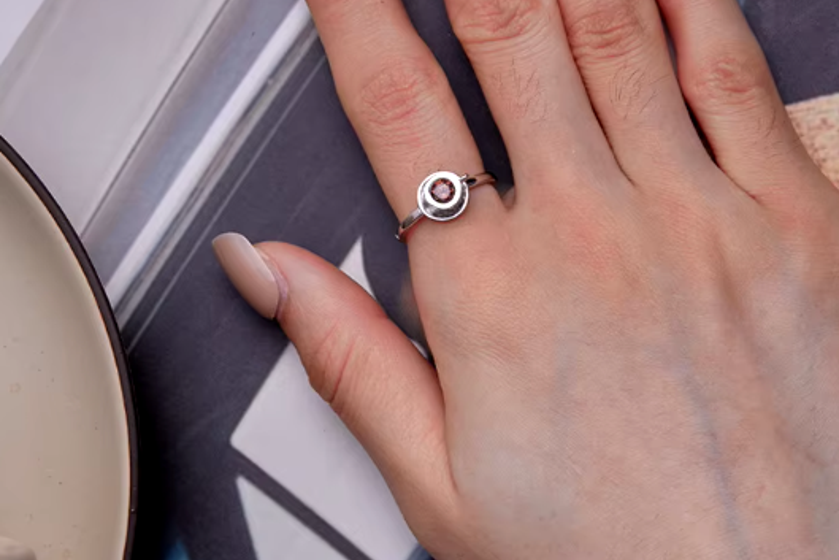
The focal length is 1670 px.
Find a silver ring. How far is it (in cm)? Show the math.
Location: (443, 197)
Edge pixels: (398, 226), (490, 173)
Size in the image = √((490 - 398)² + (226 - 173)²) = 106 px
True size ≈ 1.9 cm
Distance from the camera = focal length × true size / size in the image = 1670 × 1.9 / 106 = 29.9 cm
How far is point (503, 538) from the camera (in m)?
0.292
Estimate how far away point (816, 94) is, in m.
0.313
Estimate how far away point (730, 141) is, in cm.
30.8
